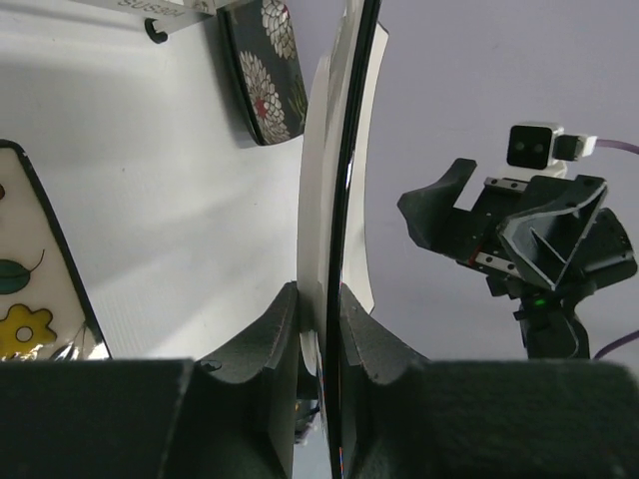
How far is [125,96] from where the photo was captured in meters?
0.335

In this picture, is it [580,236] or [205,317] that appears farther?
[205,317]

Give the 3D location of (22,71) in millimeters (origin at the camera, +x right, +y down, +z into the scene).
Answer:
(-198, -116, 257)

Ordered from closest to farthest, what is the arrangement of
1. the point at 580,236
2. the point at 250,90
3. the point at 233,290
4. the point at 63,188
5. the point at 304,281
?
the point at 304,281, the point at 63,188, the point at 580,236, the point at 233,290, the point at 250,90

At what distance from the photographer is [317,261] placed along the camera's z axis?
0.420 ft

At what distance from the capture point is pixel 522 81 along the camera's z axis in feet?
2.072

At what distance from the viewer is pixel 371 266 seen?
0.813 m

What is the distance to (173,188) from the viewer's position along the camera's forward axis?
380 millimetres

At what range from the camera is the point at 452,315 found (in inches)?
31.34

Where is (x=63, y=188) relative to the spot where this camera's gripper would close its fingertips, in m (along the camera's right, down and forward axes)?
(-0.182, -0.058, 0.126)

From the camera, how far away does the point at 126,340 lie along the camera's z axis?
12.30 inches

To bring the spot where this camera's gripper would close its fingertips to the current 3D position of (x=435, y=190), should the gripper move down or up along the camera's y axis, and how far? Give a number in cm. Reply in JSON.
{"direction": "up", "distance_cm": 6.7}

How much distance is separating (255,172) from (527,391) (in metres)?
0.525

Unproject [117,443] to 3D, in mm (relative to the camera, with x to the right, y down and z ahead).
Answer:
(-16, 15, 30)

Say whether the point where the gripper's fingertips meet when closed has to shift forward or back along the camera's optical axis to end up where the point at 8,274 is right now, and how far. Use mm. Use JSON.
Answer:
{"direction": "forward", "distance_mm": 69}

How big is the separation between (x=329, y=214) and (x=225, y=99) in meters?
0.412

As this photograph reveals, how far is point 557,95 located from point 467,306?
1.333 feet

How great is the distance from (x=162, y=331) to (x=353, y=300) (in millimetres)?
283

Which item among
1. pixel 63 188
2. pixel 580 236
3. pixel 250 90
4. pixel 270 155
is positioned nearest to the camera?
pixel 63 188

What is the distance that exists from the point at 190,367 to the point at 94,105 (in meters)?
0.342

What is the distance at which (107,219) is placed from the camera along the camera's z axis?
307 mm

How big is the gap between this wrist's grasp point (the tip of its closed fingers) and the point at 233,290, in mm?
326

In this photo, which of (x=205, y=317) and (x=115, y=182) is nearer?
(x=115, y=182)

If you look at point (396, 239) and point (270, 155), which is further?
point (396, 239)

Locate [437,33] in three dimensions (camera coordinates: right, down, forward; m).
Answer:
(0.194, -0.354, 0.647)

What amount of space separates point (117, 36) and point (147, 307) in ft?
0.772

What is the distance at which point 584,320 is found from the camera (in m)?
0.728
